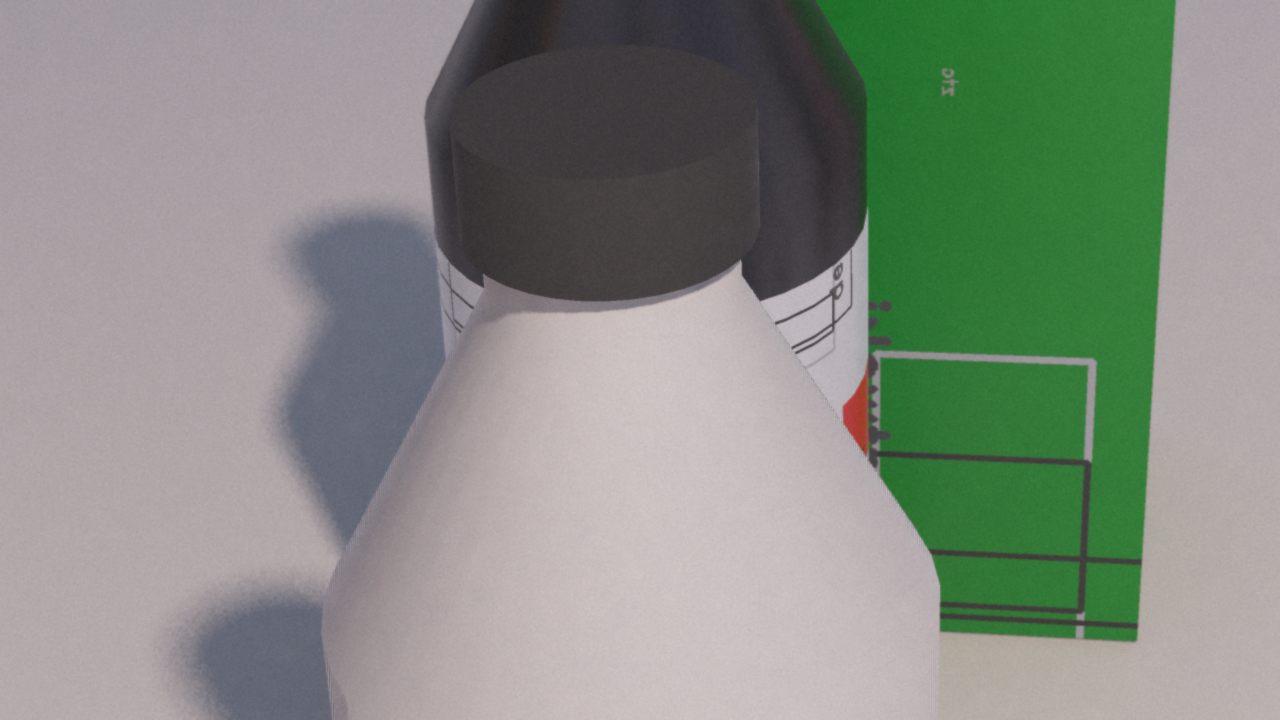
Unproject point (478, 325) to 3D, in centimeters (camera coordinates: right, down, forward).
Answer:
(-1.6, -0.3, 27.8)

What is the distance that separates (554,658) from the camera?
0.888 ft

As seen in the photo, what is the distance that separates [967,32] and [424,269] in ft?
0.720

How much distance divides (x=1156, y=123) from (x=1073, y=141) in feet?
0.045

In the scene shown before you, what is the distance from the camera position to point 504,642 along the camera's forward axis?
272mm

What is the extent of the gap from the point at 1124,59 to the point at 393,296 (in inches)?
9.02

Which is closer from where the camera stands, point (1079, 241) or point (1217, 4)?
point (1079, 241)

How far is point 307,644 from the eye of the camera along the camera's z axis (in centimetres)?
51.7

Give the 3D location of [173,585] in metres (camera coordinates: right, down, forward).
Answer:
(-0.090, 0.044, 0.535)

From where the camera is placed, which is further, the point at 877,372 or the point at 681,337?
the point at 877,372

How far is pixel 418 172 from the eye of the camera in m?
0.682

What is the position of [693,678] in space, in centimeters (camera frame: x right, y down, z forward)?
(0.5, 3.1, 27.0)

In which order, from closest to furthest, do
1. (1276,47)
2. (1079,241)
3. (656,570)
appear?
(656,570), (1079,241), (1276,47)

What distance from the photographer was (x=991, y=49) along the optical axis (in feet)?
1.473

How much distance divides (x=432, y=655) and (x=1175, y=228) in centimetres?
39.6

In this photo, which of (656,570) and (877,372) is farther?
(877,372)

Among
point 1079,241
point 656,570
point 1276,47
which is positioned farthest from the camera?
point 1276,47

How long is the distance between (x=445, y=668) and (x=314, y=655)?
0.243m

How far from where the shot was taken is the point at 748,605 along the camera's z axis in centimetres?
27.2

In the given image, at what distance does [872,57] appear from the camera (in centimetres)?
45.3

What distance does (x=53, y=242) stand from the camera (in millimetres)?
659

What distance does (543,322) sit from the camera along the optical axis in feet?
0.881

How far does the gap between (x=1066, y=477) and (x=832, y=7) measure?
98mm
